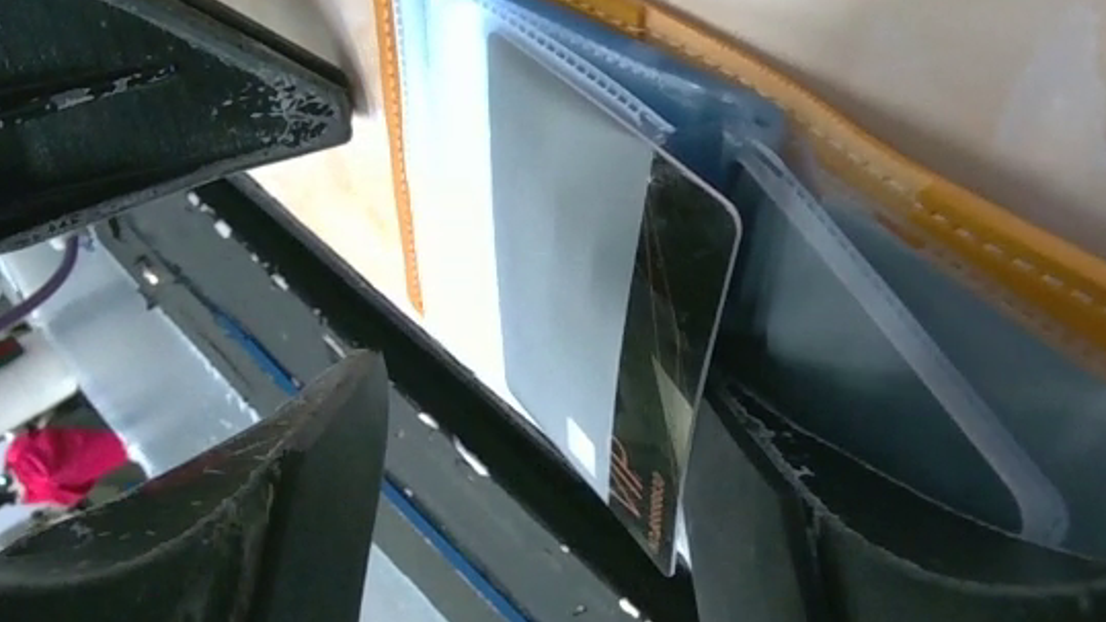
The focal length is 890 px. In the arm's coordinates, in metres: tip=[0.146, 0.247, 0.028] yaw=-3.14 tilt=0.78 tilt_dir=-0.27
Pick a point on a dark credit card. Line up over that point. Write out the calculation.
Dark credit card: at (676, 362)
Where the gripper would land: (569, 335)
Offset right in the image ≈ 0.024 m
Offset up in the image ≈ 0.014 m, after correcting for the viewing angle (in raw pixels, the point is below the landing spot)
Image right, in the arm's axes = (cos(yaw), sin(yaw)) = (cos(-3.14), sin(-3.14)) = (-1.000, -0.002)
Image up, in the arm's axes = (-sin(yaw), cos(yaw)) = (0.002, -1.000)
Move = offset right × image right + offset up × image up = 0.024 × (-1.000, -0.002) + 0.014 × (0.002, -1.000) = (-0.024, -0.014) m
Goal = tip + move = (0.146, 0.247) + (-0.024, -0.014) = (0.122, 0.233) m
Distance to move = √((-0.024)² + (-0.014)²) = 0.028 m
Lined up before moving (within 0.02 m)? 0.028 ≥ 0.02, so no
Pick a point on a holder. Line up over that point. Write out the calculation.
Holder: at (998, 259)
Where the gripper would land: (569, 335)
Offset right in the image ≈ 0.057 m
Offset up in the image ≈ 0.046 m
Image right, in the arm's axes = (cos(yaw), sin(yaw)) = (cos(-3.14), sin(-3.14)) = (-1.000, -0.002)
Image up, in the arm's axes = (-sin(yaw), cos(yaw)) = (0.002, -1.000)
Move = offset right × image right + offset up × image up = 0.057 × (-1.000, -0.002) + 0.046 × (0.002, -1.000) = (-0.057, -0.046) m
Goal = tip + move = (0.146, 0.247) + (-0.057, -0.046) = (0.089, 0.201) m
Distance to move = √((-0.057)² + (-0.046)²) = 0.073 m
Lined up before moving (within 0.02 m)? 0.073 ≥ 0.02, so no
